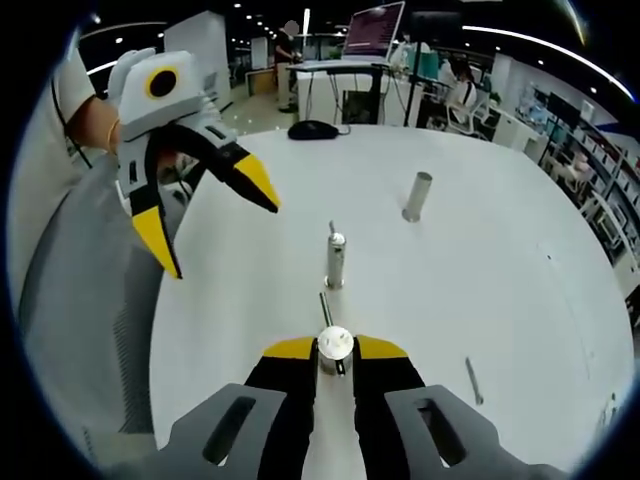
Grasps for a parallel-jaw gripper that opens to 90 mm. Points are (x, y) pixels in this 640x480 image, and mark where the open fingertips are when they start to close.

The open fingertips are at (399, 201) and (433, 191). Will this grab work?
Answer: Yes

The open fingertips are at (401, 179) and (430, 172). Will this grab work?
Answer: No

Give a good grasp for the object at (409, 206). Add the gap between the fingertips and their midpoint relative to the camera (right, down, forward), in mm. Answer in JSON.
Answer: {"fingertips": [[402, 190], [433, 203]], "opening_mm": 41, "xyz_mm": [106, -57, 238]}

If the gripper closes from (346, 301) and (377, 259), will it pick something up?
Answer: No

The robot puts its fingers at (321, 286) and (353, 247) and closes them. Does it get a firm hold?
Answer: Yes

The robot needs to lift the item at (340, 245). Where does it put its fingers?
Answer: [[314, 262], [356, 265]]

